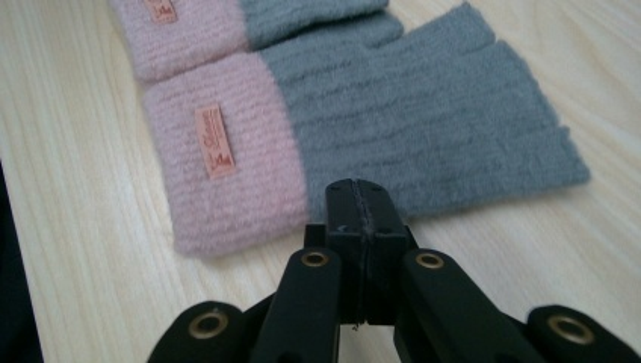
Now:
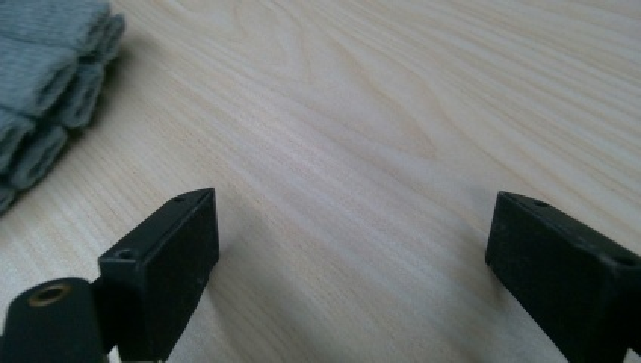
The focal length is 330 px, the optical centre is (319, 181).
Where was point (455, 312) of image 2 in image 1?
out of view
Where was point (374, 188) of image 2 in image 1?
[588, 151]
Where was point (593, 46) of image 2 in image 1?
out of view
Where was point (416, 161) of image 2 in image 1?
[634, 137]
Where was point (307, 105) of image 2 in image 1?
[533, 68]
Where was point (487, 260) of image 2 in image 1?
out of view
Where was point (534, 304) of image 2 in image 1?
on the gripper
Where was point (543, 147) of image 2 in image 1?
out of view
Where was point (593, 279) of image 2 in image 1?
on the gripper
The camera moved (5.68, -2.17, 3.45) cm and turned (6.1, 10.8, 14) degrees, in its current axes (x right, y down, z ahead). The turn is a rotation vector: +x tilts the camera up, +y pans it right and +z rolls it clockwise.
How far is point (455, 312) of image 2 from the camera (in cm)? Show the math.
Match in image 1: out of view, so can't triangulate
Depth: about 9.5 cm
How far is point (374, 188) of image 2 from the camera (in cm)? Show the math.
Match in image 1: (588, 151)
Lens distortion: small
Without the rotation = (588, 151) rotated by (-6.1, -10.8, -14) degrees = (487, 138)
Disparity in x = 487 - 374 = 113 px
Pixels from centre = 487 - 319 = 168 px
Depth = (focal length * move right - pixels from centre * move ahead) / disparity = (330 * 5.68 - 168 * 3.45) / 113 = (1874.4 - 579.6) / 113 = 1294.8 / 113 = 11.5 cm
